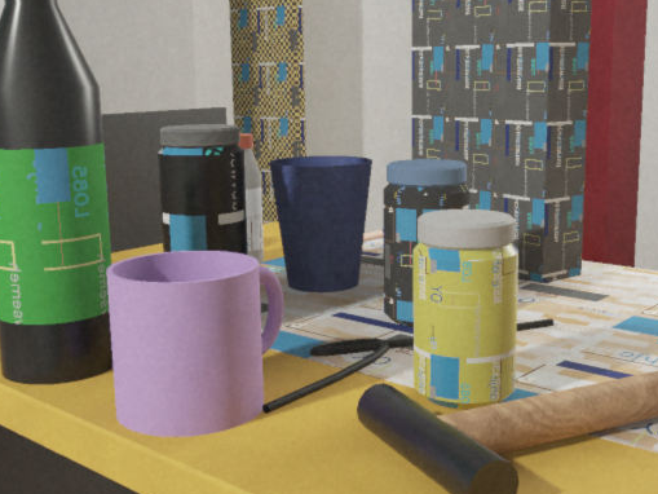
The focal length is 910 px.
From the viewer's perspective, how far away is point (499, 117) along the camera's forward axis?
0.832 metres

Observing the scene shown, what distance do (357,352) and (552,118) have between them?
0.302 metres

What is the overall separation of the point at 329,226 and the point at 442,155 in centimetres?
18.4

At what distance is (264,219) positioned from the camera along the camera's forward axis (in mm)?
2879

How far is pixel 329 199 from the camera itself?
2.535 feet

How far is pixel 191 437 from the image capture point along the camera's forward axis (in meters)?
0.494

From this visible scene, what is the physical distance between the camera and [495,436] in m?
0.447

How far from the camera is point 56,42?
55.9 cm

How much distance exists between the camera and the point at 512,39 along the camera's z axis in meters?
0.807

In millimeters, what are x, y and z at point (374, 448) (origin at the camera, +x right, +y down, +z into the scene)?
(24, 106, 475)

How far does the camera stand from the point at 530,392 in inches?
21.59

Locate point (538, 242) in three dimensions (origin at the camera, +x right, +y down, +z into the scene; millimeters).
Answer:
(189, -4, 812)

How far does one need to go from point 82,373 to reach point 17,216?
0.357 ft

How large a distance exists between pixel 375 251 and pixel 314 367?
1.240ft

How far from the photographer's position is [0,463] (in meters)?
1.033

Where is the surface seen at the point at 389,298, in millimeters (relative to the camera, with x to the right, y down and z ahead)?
(47, 39, 694)
